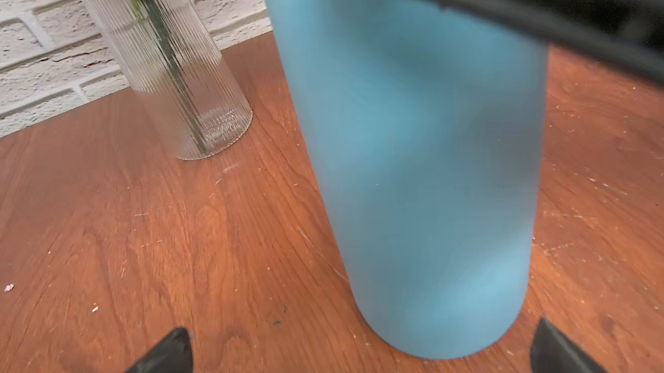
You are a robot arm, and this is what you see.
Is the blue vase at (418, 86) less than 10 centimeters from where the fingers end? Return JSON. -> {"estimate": true}
